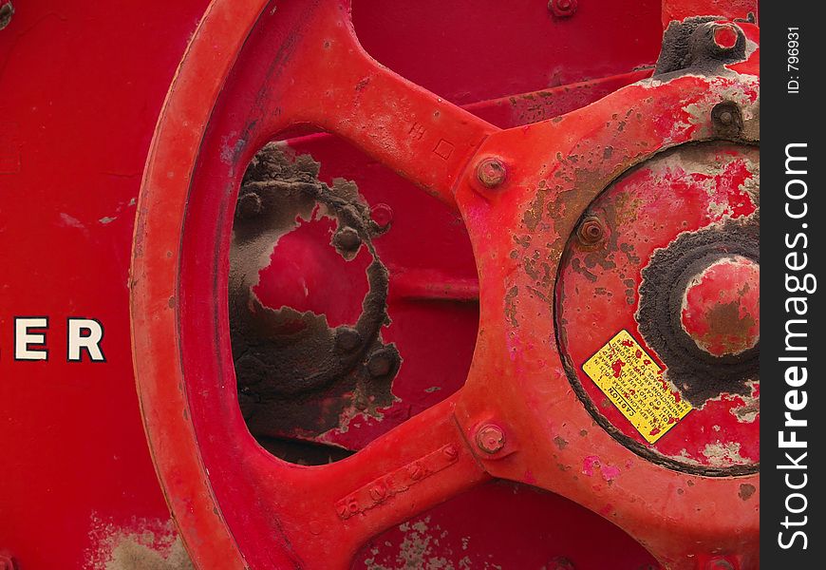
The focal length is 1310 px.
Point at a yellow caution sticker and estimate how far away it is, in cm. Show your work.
Pixel: (636, 386)
Opposite edges: (603, 347), (670, 427)
Span in pixels = sqrt((670 - 603)**2 + (427 - 347)**2) = 104 px
Real span ~ 6.4 cm
Distance = focal length * real span / span in pixels = 1310 * 6.4 / 104 = 80.6 cm
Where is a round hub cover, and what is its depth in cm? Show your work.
Pixel: (670, 308)
Opposite edges: (670, 151), (673, 467)
Span in pixels = sqrt((673 - 670)**2 + (467 - 151)**2) = 316 px
Real span ~ 19.2 cm
Distance = focal length * real span / span in pixels = 1310 * 19.2 / 316 = 79.6 cm
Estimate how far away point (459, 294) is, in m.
0.96
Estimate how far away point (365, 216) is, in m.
0.98
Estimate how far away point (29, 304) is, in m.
0.95
